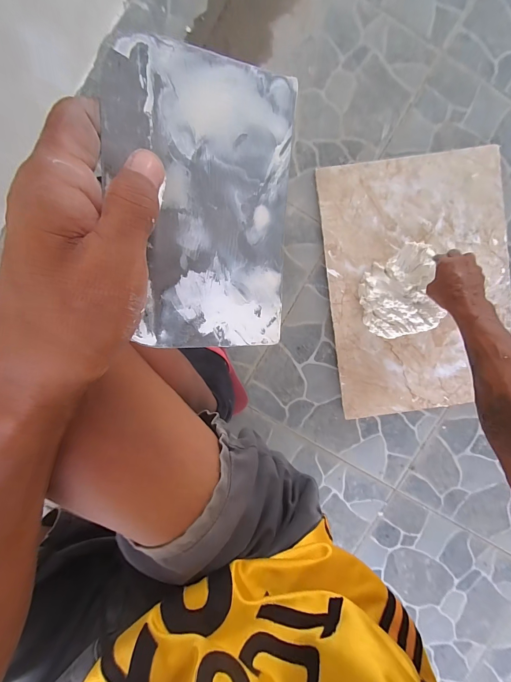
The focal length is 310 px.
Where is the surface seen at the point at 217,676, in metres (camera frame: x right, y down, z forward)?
(-0.025, 0.221, 0.204)

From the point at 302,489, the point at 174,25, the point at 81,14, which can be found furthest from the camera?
the point at 174,25

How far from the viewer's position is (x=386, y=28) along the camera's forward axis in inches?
23.14

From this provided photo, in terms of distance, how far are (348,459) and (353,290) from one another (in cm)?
35.2

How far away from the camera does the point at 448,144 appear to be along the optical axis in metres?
0.60

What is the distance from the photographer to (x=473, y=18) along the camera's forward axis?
58.7cm

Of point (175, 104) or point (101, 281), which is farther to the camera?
point (175, 104)

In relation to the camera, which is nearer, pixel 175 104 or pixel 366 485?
pixel 175 104

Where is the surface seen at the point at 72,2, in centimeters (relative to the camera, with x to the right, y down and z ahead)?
(-28.7, -53.0, 48.2)

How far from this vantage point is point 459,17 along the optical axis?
58.5 cm

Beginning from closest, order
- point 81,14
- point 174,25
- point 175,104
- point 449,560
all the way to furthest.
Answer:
point 175,104
point 81,14
point 174,25
point 449,560

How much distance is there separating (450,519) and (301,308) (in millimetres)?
557

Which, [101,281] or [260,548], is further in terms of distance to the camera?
[260,548]

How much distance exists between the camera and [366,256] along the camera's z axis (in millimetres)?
603

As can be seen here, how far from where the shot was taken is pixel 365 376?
61.7cm

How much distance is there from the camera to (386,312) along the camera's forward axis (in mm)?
591

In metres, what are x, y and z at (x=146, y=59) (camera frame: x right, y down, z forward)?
(-0.051, -0.131, 0.143)

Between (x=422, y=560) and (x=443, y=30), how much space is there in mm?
1075

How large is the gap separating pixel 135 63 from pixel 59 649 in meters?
0.47

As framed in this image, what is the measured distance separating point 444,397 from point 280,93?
64.5 centimetres

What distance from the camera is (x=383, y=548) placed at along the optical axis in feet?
2.18

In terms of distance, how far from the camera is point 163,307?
162mm

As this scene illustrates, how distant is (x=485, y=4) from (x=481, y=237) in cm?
43.9
